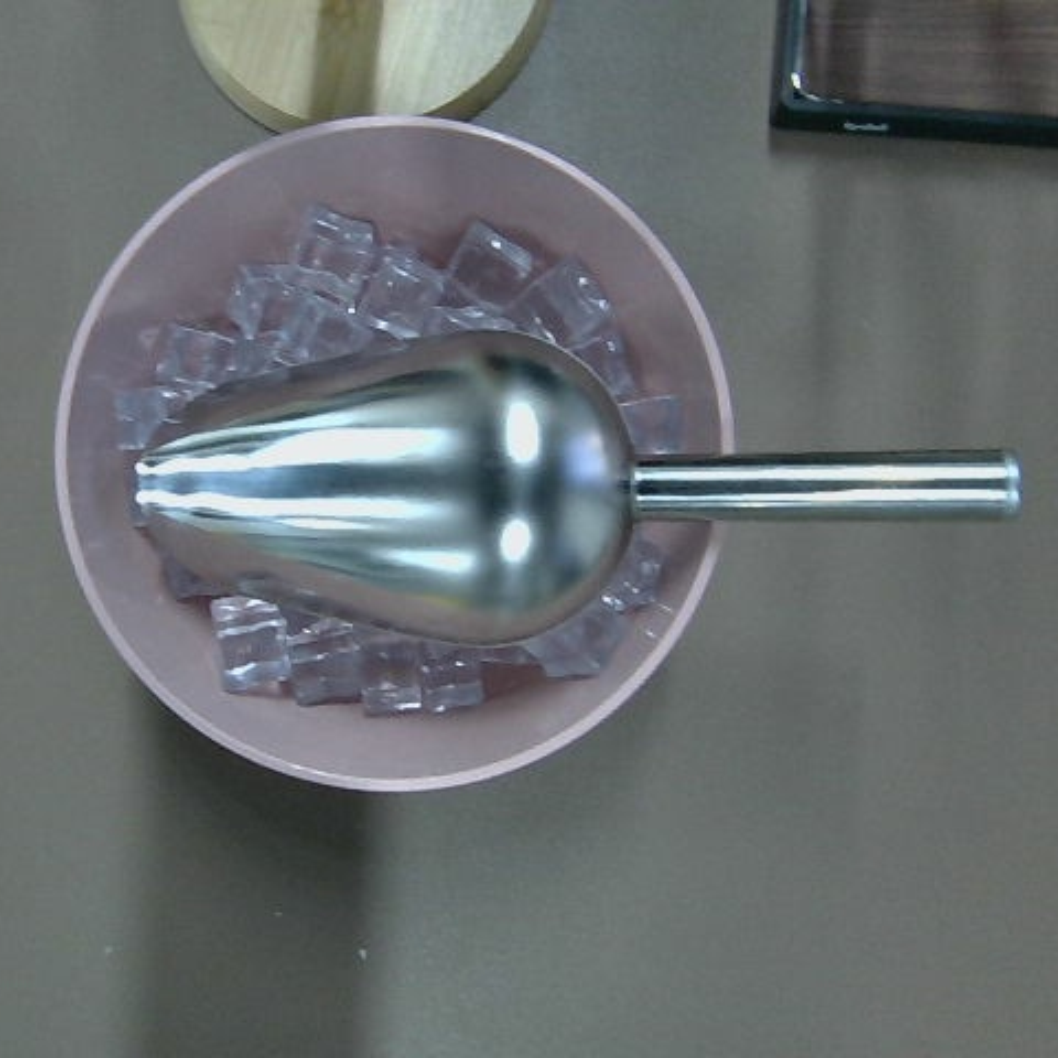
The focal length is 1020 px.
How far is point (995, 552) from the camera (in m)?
0.37
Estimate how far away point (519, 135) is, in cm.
39.8
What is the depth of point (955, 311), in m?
0.38
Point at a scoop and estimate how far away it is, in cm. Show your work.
Position in the image: (448, 486)
Edges: (545, 343), (600, 590)
Size in pixels = √((600 − 545)² + (590 − 343)²) = 253 px
True size ≈ 7.2 cm
Distance from the camera = focal length × true size / size in pixels = 1020 × 7.2 / 253 = 29.0 cm
